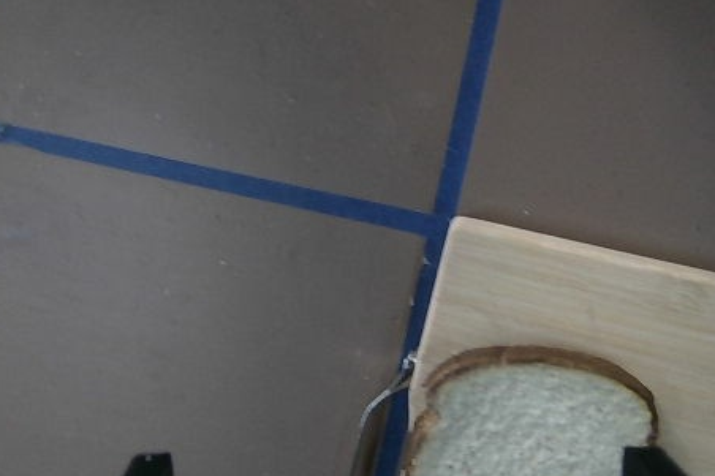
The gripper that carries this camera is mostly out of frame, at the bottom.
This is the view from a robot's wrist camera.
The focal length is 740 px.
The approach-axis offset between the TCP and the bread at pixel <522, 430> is 14.1 cm.
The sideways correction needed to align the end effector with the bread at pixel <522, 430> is 6.4 cm right.
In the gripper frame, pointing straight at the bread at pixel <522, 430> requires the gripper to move down.
